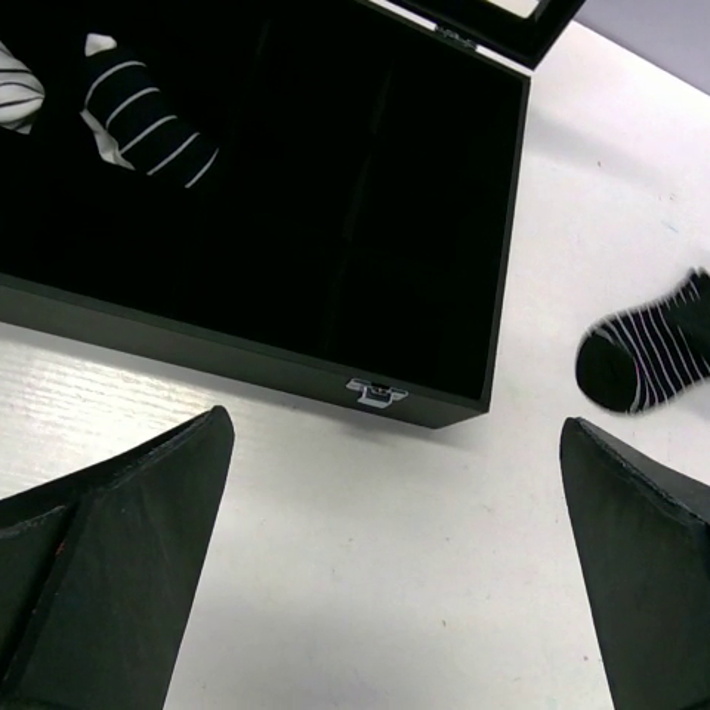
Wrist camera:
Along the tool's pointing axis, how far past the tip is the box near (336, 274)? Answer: 19.5 centimeters
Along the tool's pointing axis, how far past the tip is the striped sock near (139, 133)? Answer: 21.1 centimeters
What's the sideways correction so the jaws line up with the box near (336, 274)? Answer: left: 4.9 centimeters
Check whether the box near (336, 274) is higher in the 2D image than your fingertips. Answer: yes
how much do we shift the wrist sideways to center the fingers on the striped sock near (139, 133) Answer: left: 14.9 centimeters
